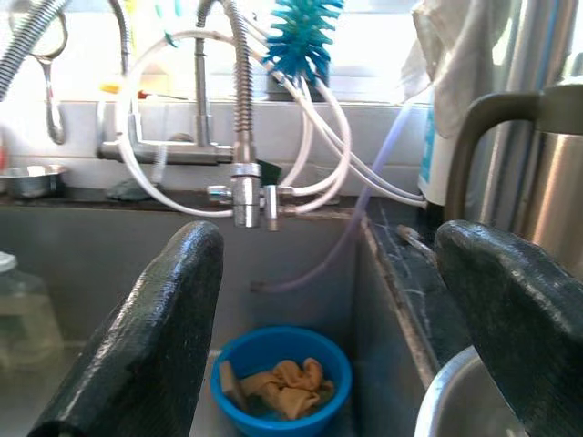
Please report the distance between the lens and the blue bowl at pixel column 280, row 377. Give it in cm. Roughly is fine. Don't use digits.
forty-six centimetres
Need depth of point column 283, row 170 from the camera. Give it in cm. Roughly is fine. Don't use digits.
forty-nine centimetres
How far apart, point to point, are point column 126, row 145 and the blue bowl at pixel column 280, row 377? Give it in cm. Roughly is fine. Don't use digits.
thirty-four centimetres
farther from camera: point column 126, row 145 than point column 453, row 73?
yes
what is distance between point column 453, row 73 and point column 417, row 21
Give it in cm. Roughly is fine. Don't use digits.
seven centimetres
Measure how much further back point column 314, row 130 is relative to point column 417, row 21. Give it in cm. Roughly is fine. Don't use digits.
twelve centimetres
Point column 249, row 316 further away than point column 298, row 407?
yes
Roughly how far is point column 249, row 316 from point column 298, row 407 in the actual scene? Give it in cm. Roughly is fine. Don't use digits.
fourteen centimetres
